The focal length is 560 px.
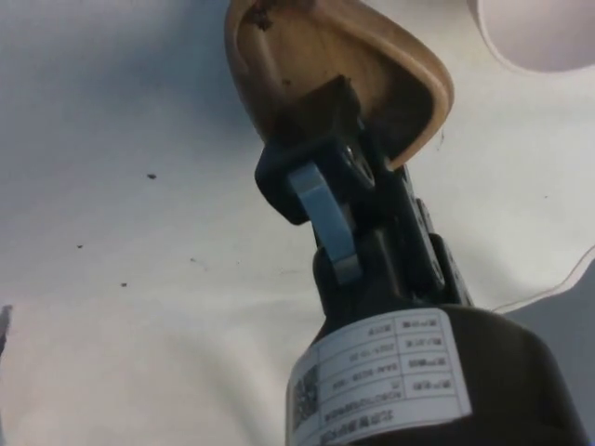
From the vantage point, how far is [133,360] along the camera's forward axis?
1.375 ft

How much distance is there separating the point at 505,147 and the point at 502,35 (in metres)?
0.139

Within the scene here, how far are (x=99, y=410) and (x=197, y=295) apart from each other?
0.157 metres

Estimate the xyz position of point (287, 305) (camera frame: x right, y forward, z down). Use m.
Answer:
(-0.009, 0.430, 0.055)

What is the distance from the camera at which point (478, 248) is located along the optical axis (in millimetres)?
453

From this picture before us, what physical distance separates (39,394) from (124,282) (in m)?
0.136

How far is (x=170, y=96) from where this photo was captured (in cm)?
25.6

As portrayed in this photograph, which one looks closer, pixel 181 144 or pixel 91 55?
pixel 91 55

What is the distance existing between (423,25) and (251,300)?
0.731 ft

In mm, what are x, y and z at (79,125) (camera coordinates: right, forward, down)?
(-98, 254, -48)

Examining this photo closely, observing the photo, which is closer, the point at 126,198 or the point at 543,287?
the point at 126,198

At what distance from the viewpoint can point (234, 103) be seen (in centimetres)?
27.0

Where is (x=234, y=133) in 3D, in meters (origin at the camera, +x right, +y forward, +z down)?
(-0.032, 0.284, -0.050)

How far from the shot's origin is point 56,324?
0.358 m

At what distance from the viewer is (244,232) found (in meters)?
0.347

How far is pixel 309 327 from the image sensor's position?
0.468 metres

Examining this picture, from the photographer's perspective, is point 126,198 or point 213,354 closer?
point 126,198

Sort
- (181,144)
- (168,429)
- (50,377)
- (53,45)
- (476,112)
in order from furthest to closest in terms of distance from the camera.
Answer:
(168,429) > (50,377) > (476,112) > (181,144) > (53,45)

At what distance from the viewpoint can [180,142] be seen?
10.96 inches

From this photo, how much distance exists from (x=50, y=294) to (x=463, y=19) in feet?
0.888

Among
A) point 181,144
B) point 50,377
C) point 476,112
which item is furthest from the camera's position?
point 50,377

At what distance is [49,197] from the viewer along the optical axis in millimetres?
279

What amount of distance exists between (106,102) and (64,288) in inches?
5.33
